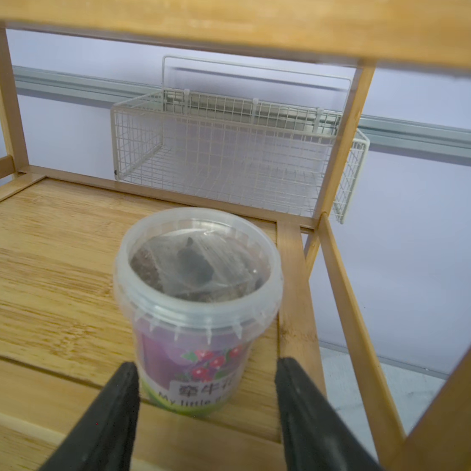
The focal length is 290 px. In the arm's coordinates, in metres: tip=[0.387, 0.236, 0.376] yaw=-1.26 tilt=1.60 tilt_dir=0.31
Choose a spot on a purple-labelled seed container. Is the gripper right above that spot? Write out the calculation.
Purple-labelled seed container: pixel (184, 375)
Where the gripper would land: (201, 449)
Gap right in the picture: about -0.009 m
Gap up in the picture: about 0.006 m
Picture right, in the arm's axes = (cos(yaw), sin(yaw)) = (cos(-1.26), sin(-1.26)) = (0.306, -0.952)
Picture up, in the arm's axes = (-sin(yaw), cos(yaw)) = (0.952, 0.306)
Move = gap right * picture right + gap up * picture up = -0.009 * (0.306, -0.952) + 0.006 * (0.952, 0.306) = (0.003, 0.010) m
Target = tip + move = (0.387, 0.236) + (0.003, 0.010) = (0.390, 0.246) m
Length of the move = sqrt(0.003^2 + 0.010^2) = 0.010 m
Lined up (within 0.02 m)? 0.010 < 0.02, so yes
